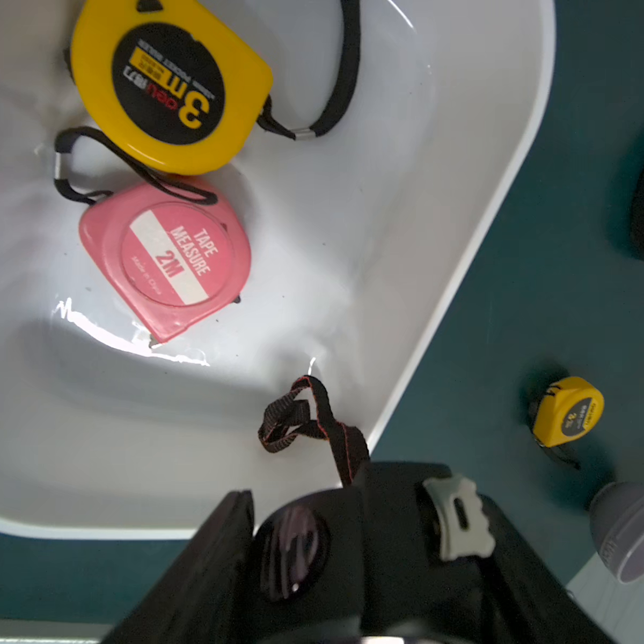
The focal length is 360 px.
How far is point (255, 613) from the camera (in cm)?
6.2
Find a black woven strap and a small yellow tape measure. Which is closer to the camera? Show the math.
Black woven strap: at (287, 423), depth ≈ 18.9 cm
Small yellow tape measure: at (570, 410), depth ≈ 30.4 cm
Comparison: 18.9 < 30.4
Closer: black woven strap
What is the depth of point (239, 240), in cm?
15.6
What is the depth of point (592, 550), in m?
0.520
